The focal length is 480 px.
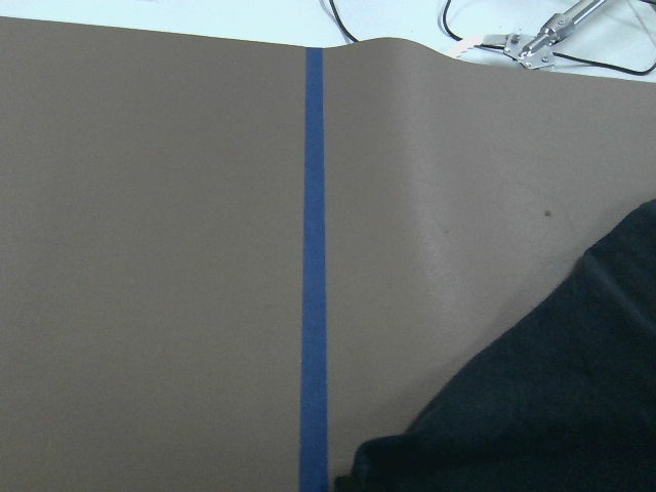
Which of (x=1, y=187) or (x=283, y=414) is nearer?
(x=283, y=414)

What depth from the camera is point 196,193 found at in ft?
0.733

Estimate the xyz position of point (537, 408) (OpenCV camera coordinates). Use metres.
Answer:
(0.081, 0.062, 0.183)

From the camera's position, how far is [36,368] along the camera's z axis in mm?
174

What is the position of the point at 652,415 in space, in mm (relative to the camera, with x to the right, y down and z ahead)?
(130, 67, 190)

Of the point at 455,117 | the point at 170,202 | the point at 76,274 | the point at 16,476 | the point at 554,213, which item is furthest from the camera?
the point at 455,117

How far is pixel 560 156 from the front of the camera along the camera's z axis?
26.9 cm

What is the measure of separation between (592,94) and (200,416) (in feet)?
0.975

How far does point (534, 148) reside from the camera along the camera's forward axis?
0.270 meters

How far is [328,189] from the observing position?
23.4 cm

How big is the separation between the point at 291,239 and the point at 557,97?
0.652 ft

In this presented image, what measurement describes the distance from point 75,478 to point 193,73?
8.07 inches

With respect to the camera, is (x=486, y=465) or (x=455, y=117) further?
(x=455, y=117)

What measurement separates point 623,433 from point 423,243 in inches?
4.32

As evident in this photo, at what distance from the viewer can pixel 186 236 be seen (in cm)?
21.1

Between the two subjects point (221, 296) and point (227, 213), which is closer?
point (221, 296)

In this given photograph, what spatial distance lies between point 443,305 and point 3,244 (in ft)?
0.616

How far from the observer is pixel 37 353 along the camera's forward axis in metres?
0.177

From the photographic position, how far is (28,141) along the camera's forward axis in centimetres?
22.7

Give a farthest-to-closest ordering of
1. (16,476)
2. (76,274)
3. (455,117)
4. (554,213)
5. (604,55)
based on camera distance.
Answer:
(604,55) → (455,117) → (554,213) → (76,274) → (16,476)

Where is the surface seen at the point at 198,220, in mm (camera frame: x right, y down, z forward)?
(-59, -13, 216)

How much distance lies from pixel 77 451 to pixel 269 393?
6.7cm

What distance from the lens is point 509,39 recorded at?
0.474 m
